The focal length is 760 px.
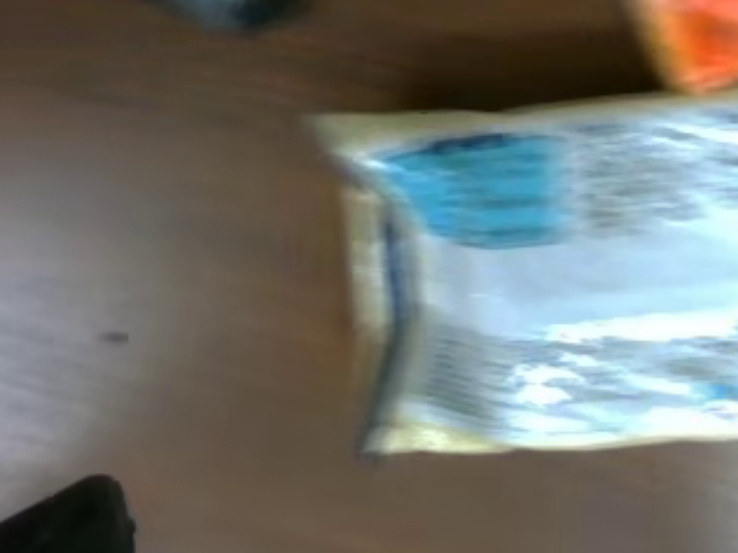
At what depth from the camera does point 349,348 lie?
1.034 ft

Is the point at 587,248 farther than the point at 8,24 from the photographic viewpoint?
No

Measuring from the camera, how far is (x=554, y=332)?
25.0cm

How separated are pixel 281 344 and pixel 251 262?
0.04m

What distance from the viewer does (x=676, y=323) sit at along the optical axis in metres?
0.24

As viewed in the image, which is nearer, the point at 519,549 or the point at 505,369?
the point at 505,369

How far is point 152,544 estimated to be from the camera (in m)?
0.37

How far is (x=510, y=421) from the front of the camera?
0.870 ft

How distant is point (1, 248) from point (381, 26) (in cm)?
19.1

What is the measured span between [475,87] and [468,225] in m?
0.06

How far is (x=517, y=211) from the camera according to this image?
239 millimetres

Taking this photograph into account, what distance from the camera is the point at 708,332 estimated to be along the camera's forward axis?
0.24 metres

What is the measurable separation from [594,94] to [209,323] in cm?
18.1

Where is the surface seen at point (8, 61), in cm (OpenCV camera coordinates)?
(-14.0, -8.5, 32.1)

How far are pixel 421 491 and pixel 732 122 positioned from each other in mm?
196

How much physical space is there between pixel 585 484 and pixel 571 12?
0.18 m

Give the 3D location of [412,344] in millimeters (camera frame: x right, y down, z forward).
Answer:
(16, 23, 267)

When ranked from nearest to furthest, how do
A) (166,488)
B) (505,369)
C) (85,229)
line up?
(505,369)
(85,229)
(166,488)

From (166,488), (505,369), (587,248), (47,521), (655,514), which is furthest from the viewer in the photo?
(166,488)

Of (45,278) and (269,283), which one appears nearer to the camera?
(269,283)

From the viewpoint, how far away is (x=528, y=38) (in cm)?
25.8

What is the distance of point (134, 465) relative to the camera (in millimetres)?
363

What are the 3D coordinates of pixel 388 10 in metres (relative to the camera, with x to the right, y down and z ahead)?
(0.008, -0.096, 0.270)
